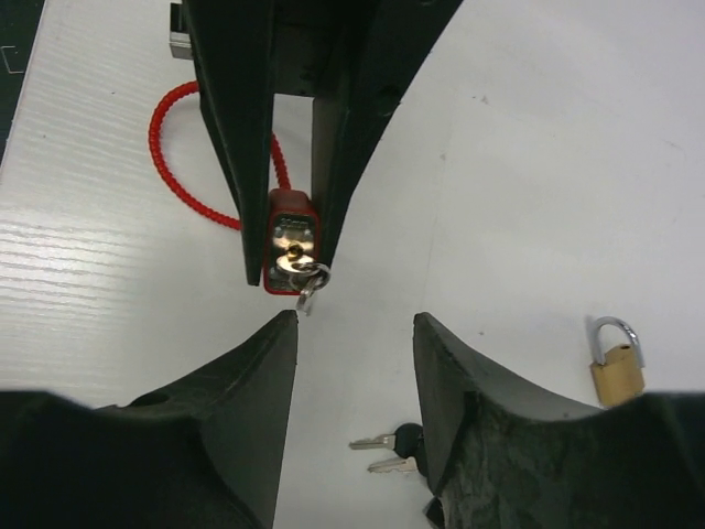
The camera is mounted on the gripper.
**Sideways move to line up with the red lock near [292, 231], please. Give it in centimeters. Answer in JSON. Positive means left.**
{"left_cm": 2.2}

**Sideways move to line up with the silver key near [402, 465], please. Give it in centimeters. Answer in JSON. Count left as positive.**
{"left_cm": -3.0}

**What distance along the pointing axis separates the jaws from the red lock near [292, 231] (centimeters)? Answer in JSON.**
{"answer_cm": 2.7}

